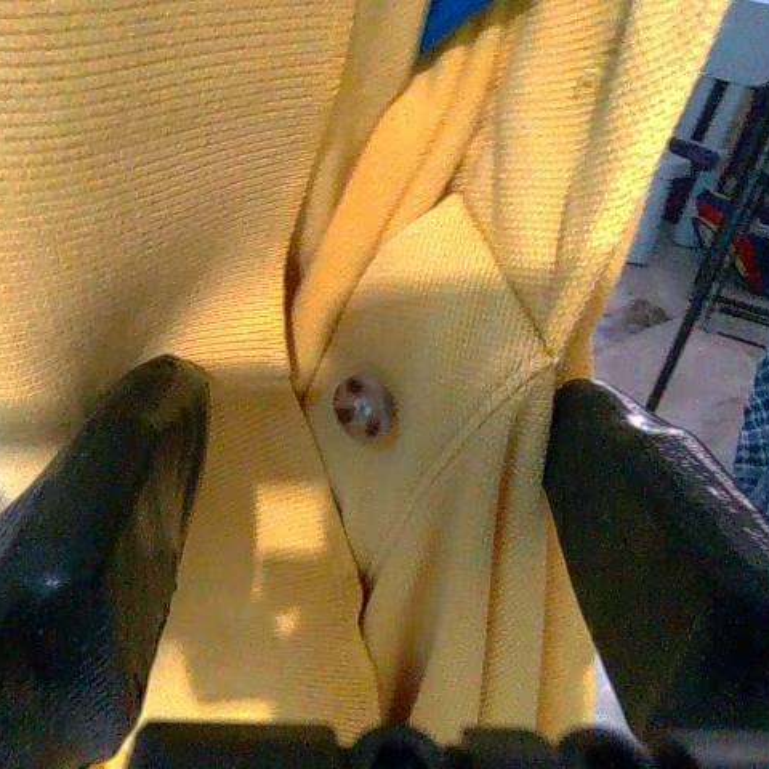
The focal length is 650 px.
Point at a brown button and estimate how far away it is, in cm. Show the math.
Location: (364, 404)
Opposite edges: (364, 377), (364, 438)
Apparent span = 438 - 377 = 61 px
Actual span ≈ 1.0 cm
Distance = focal length · actual span / apparent span = 650 · 1.0 / 61 = 10.7 cm
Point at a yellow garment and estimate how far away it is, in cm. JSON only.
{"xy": [114, 167], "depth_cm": 7.2}
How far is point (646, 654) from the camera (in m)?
0.069
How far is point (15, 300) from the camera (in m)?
0.077
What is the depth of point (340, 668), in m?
0.113
